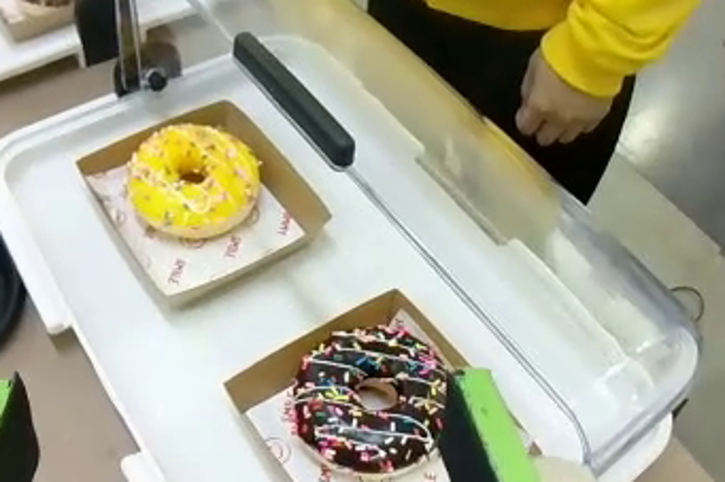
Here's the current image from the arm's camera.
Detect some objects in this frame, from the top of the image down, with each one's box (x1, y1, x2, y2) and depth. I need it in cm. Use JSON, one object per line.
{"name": "brown cardboard box", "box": [77, 102, 332, 306], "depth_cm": 55.7}
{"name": "yellow donut", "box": [128, 123, 259, 240], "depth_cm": 54.7}
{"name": "chocolate donut with sprinkles", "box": [291, 325, 449, 476], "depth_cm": 42.6}

